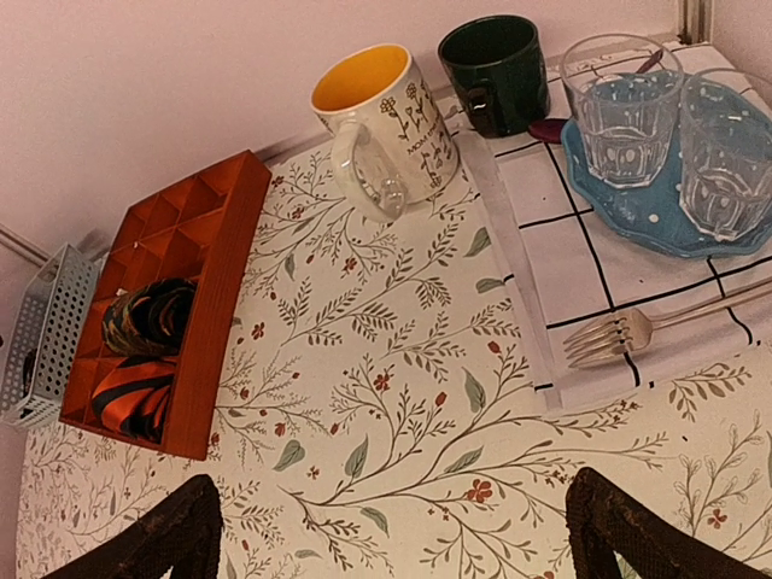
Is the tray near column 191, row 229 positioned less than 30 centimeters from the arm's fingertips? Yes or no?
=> no
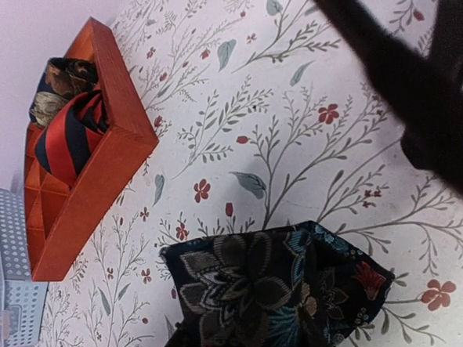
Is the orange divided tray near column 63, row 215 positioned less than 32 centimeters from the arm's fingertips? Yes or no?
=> yes
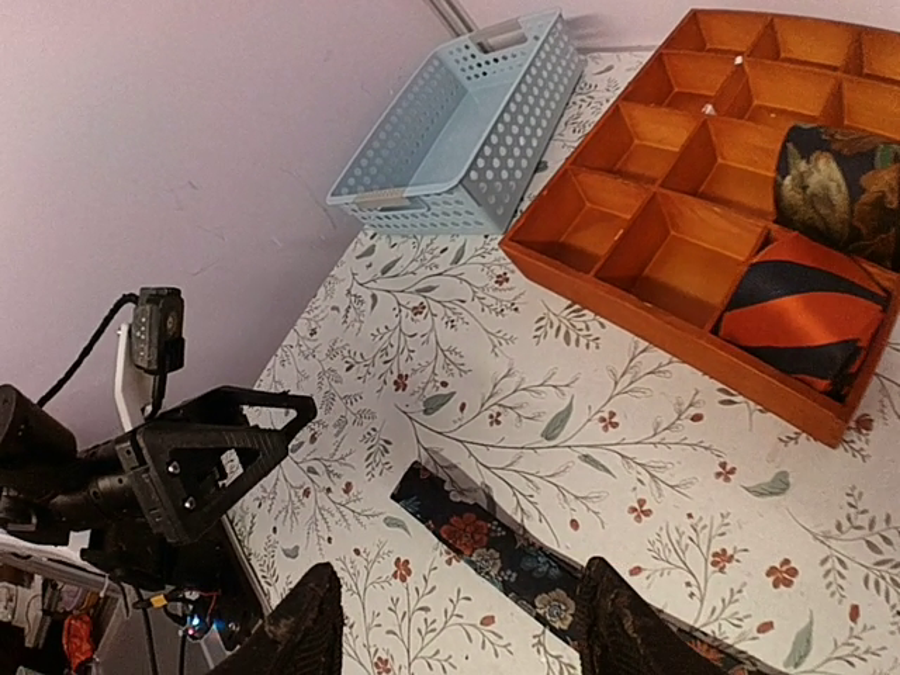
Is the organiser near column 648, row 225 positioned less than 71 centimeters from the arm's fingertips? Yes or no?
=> yes
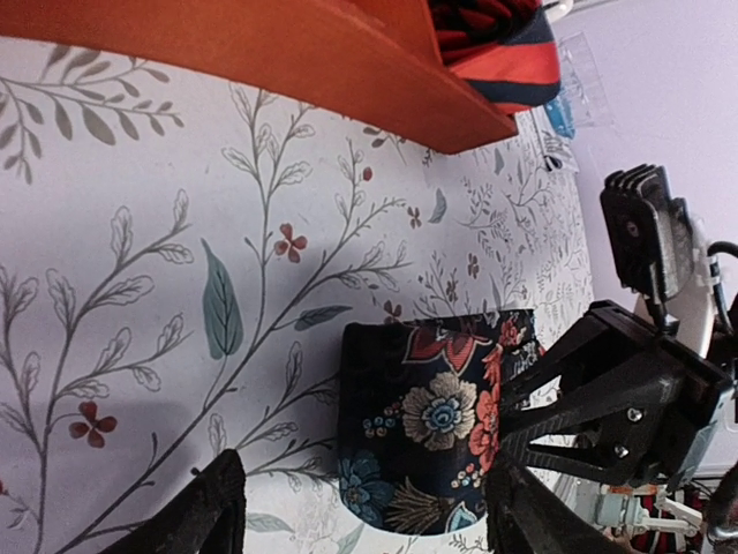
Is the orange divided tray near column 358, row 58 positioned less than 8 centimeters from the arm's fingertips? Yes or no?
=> no
